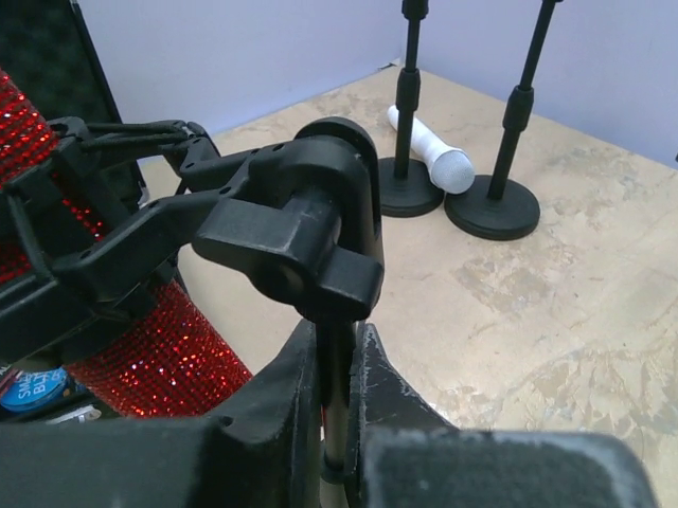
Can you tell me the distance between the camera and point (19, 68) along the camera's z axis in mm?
419

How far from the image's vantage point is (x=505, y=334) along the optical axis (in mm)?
402

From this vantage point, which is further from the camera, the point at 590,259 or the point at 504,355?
the point at 590,259

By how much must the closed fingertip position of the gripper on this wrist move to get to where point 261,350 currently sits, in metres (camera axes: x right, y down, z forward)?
(-0.067, 0.058, 0.247)

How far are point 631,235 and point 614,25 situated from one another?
307mm

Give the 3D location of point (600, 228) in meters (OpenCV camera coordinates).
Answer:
(0.301, -0.030, 0.506)

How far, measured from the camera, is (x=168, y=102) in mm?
627

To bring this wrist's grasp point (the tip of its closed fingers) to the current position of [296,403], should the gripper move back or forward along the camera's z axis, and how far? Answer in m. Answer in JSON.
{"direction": "back", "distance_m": 0.065}

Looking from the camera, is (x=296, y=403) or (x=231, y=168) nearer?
(x=296, y=403)

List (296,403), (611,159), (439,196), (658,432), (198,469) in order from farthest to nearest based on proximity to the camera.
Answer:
(611,159) > (439,196) > (658,432) > (296,403) > (198,469)

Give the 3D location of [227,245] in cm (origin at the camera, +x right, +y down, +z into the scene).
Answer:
(-2.0, -0.2, 8.4)

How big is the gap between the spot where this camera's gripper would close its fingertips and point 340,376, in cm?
3.7

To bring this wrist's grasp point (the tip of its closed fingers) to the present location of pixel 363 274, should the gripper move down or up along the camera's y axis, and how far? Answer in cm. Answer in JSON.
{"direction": "up", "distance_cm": 2.2}

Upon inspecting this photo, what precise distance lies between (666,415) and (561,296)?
13.2cm

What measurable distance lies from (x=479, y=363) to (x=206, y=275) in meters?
0.27

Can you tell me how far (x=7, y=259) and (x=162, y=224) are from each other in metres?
0.04

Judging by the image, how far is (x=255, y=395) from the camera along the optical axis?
3.47 inches

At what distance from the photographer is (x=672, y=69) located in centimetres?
56.6

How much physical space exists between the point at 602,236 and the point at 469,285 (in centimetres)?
18.2

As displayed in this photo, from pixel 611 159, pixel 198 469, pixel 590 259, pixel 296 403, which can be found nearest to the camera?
pixel 198 469

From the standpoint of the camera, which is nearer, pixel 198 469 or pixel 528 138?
pixel 198 469

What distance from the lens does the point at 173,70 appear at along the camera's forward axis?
61.2 centimetres

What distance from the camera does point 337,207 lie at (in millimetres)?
93

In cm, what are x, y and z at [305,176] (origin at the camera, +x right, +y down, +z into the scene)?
(-0.7, -1.6, 9.3)

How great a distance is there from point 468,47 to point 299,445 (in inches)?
33.10

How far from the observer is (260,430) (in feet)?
0.23

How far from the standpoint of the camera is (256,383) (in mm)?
94
